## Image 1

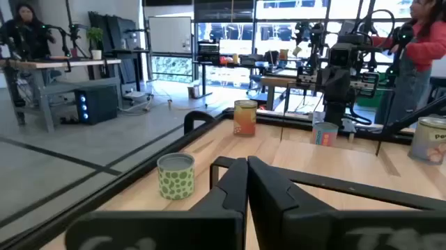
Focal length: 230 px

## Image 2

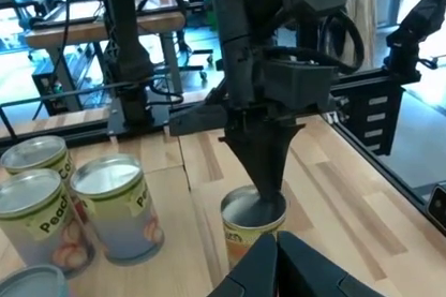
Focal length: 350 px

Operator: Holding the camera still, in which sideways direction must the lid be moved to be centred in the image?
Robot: right
